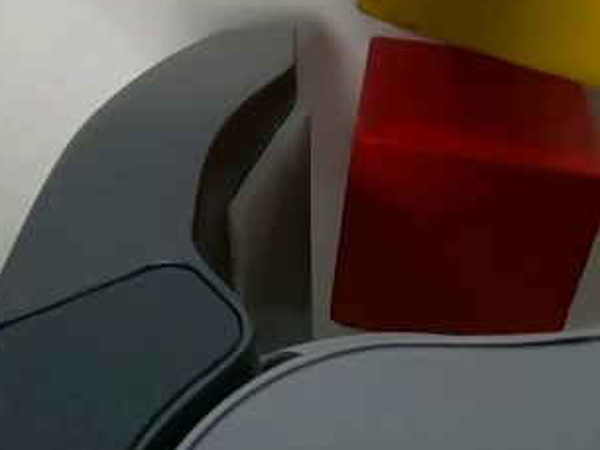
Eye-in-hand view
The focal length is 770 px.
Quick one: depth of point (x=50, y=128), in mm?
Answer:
170 millimeters
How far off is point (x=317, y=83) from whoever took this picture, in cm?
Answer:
15.2 centimeters
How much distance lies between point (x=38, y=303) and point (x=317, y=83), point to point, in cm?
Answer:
8.9 centimeters
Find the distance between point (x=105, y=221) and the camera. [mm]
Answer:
83 millimeters
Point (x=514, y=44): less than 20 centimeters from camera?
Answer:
yes
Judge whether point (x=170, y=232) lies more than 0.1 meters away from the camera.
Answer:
no
